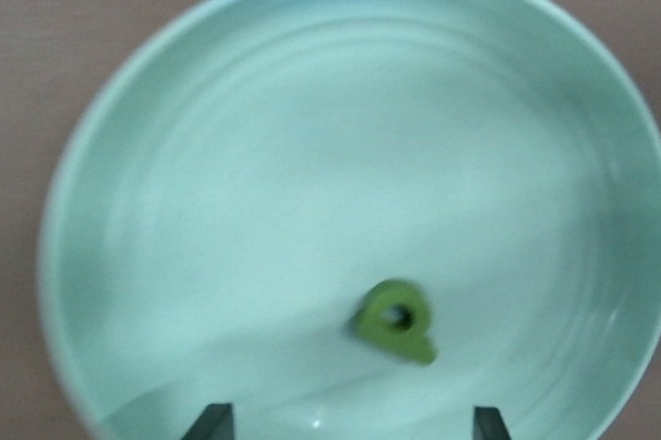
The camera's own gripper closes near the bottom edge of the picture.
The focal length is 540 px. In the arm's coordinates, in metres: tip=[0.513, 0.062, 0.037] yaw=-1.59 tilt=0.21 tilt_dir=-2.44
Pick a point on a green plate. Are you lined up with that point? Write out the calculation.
Green plate: pixel (353, 122)
Where the gripper would land: (347, 369)
Error right in the picture ≈ 0.004 m
Error up in the picture ≈ 0.090 m
Picture right, in the arm's axes = (cos(yaw), sin(yaw)) = (cos(-1.59), sin(-1.59)) = (-0.019, -1.000)
Picture up, in the arm's axes = (-sin(yaw), cos(yaw)) = (1.000, -0.019)
Move = error right × picture right + error up × picture up = 0.004 × (-0.019, -1.000) + 0.090 × (1.000, -0.019) = (0.090, -0.006) m
New position = tip + move = (0.513, 0.062) + (0.090, -0.006) = (0.603, 0.056) m
Distance to move = √(0.090² + (-0.006)²) = 0.090 m
Lined up (within 0.02 m)? 0.090 ≥ 0.02, so no
